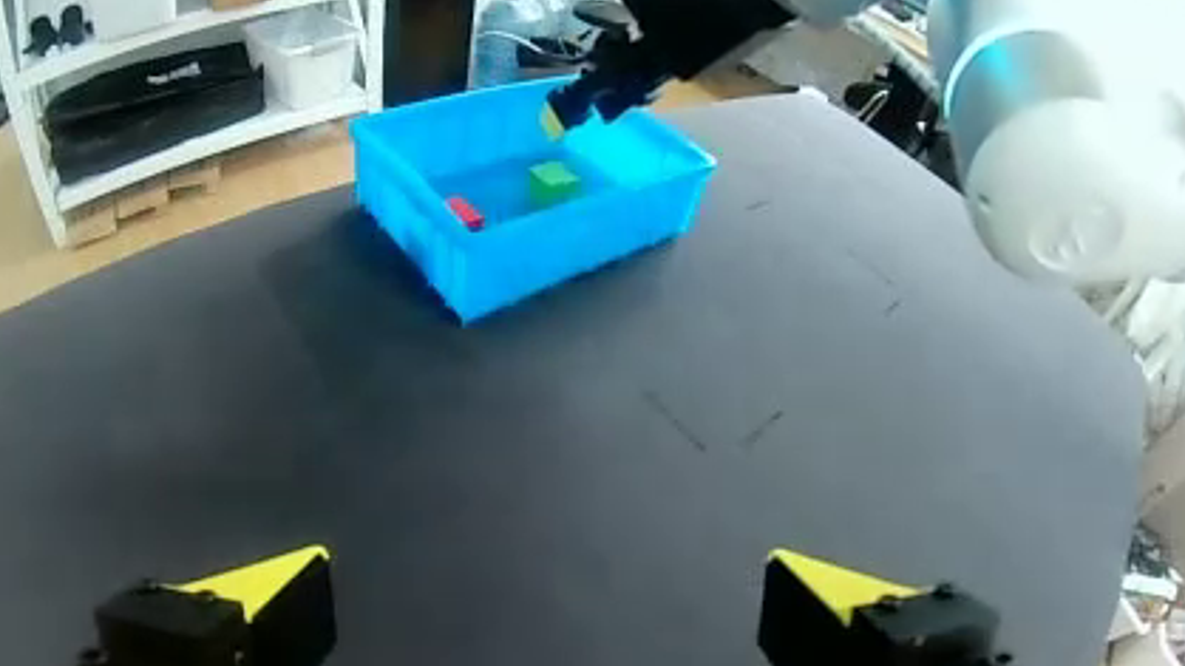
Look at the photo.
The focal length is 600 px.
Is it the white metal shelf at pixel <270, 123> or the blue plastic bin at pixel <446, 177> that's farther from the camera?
white metal shelf
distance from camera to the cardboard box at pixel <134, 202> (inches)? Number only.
56.1
